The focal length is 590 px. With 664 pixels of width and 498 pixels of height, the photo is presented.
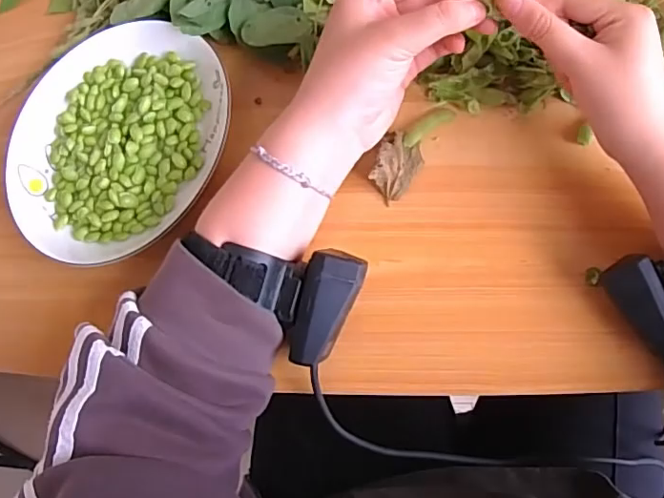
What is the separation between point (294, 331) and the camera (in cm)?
34.6

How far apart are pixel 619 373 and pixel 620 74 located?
0.189 metres

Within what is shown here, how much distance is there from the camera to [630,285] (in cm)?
32.5

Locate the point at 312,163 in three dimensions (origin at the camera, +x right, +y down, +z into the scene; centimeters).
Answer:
(-1.2, -4.9, 33.4)

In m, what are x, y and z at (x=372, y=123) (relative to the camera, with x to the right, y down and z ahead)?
(0.023, -0.074, 0.342)

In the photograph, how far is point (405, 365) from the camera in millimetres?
362

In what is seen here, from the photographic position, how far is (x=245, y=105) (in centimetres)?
43.9

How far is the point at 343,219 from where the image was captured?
0.403m

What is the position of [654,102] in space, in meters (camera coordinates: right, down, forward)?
(0.180, -0.087, 0.291)

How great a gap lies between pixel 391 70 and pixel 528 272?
0.158 metres

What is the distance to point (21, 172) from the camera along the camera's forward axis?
0.437 meters

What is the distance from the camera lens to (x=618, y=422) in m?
0.477

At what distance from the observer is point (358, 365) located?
1.214 feet

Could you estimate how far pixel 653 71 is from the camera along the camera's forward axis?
0.945 ft

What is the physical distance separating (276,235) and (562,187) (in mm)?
200
